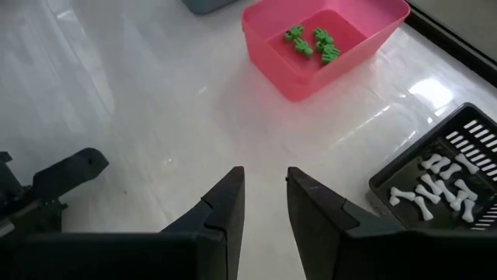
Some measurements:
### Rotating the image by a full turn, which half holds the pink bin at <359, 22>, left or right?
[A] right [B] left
A

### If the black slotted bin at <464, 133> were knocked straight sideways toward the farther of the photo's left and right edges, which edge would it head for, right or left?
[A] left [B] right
A

